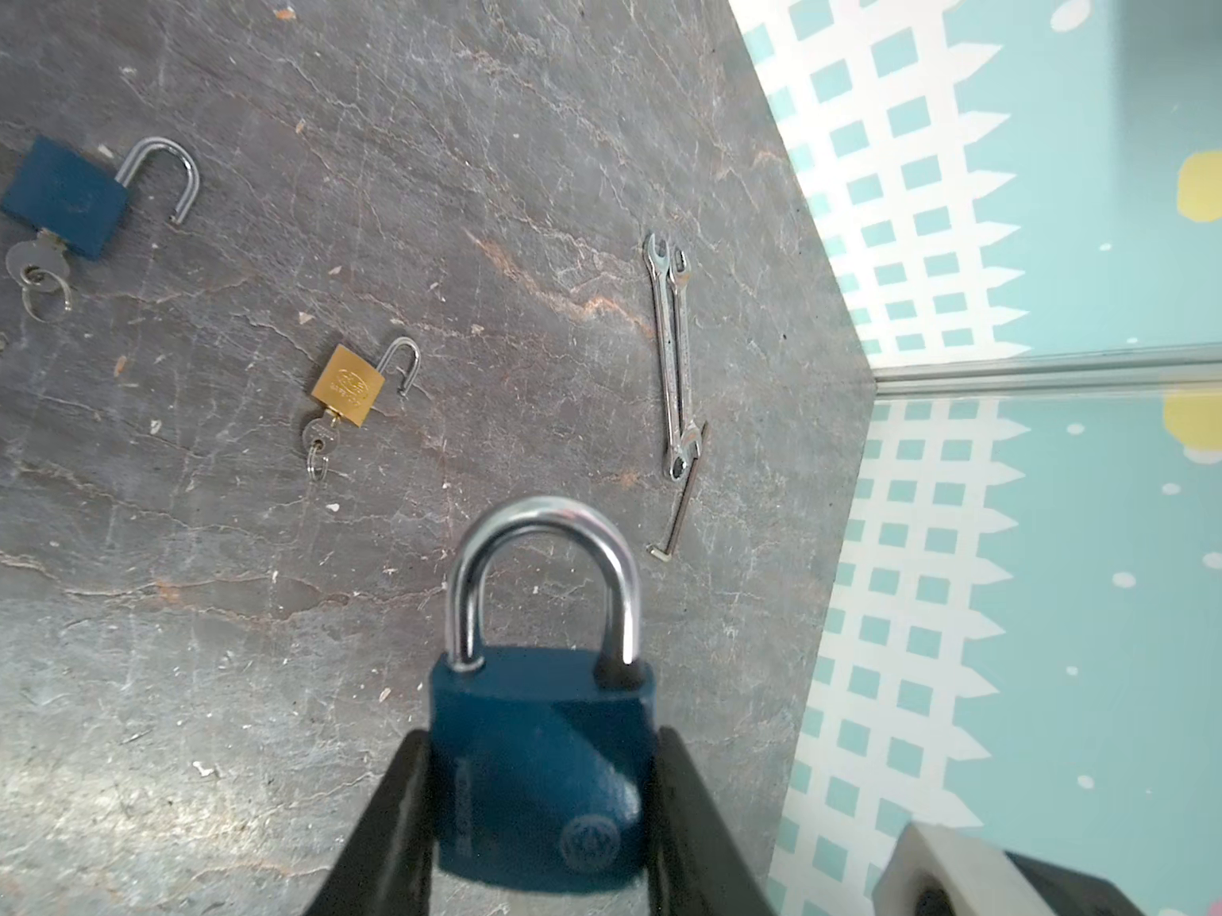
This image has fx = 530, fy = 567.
Cropping away the half of the image without the brass padlock at pixel (351,382), which half would be kept, left or right?
1) left
2) right
1) left
Which half of the frame is the worse place to drop a tool that must not touch the brass padlock at pixel (351,382), right or left?
1) left
2) right
1) left
